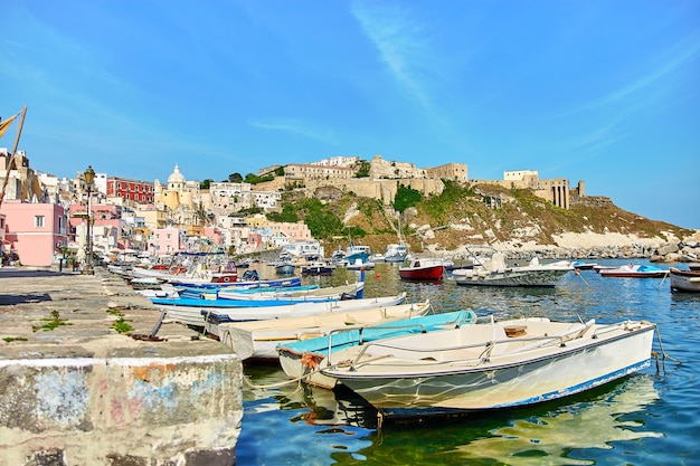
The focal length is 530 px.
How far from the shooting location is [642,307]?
24.9 metres

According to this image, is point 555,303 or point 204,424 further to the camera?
point 555,303

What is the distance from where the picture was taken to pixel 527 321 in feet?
40.9

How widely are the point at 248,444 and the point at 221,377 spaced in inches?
171

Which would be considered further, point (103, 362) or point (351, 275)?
point (351, 275)

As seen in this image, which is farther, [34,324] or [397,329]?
[397,329]

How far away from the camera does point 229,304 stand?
62.0 ft

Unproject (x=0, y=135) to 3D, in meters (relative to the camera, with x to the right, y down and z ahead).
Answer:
(-4.88, -1.36, 7.33)

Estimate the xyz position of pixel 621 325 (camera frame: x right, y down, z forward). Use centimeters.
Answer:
(592, 203, 1146)

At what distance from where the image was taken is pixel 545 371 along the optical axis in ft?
30.1

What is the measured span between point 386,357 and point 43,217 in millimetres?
39318

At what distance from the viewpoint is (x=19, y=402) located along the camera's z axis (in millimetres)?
3805

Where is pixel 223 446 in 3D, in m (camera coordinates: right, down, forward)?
(-1.01, 1.70, 4.18)

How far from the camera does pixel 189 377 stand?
4.12 metres

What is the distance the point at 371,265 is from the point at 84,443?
73761 mm

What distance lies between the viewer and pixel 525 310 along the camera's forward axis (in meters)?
25.3

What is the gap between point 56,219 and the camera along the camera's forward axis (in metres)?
41.2

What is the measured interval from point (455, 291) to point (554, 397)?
27.7 metres

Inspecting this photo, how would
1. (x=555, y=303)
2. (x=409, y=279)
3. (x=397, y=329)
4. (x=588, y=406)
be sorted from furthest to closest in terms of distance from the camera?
1. (x=409, y=279)
2. (x=555, y=303)
3. (x=397, y=329)
4. (x=588, y=406)

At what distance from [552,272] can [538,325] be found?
26.0 meters

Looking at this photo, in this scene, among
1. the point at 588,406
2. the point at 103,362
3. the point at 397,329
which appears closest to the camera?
the point at 103,362

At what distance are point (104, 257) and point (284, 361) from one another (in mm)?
42216

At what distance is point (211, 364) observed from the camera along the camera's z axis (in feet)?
13.7
